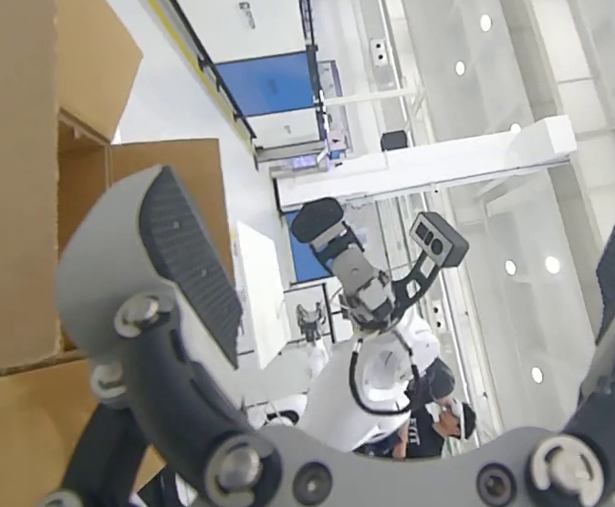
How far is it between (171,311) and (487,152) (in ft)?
19.333

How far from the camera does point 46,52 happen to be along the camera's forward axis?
0.224 metres

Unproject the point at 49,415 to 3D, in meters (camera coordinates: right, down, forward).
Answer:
(-0.184, 0.115, 0.372)

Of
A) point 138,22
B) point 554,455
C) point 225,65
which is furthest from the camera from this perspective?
point 225,65

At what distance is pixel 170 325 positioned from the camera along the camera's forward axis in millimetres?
85

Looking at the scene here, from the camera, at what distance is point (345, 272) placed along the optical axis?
485mm

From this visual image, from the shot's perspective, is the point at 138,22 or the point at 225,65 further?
the point at 225,65

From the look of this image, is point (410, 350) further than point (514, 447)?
Yes

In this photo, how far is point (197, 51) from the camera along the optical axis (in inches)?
157.34

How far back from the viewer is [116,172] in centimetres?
55.3

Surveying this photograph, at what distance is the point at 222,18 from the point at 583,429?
406.5 cm

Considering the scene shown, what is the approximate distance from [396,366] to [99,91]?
0.458m

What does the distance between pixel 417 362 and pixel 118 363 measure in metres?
0.522

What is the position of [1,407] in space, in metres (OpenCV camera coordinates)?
(-0.196, 0.097, 0.335)

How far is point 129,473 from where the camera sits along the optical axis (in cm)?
9.3

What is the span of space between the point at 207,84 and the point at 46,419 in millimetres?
4462

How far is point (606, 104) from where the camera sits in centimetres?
477.2

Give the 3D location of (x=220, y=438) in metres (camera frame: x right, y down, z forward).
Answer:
(-0.013, 0.028, 0.075)

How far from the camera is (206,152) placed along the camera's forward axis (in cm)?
57.8

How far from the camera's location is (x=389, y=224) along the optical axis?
7504mm

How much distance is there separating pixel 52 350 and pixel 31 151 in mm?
89

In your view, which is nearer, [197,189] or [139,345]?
[139,345]

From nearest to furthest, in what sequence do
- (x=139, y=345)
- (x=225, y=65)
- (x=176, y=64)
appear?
1. (x=139, y=345)
2. (x=176, y=64)
3. (x=225, y=65)
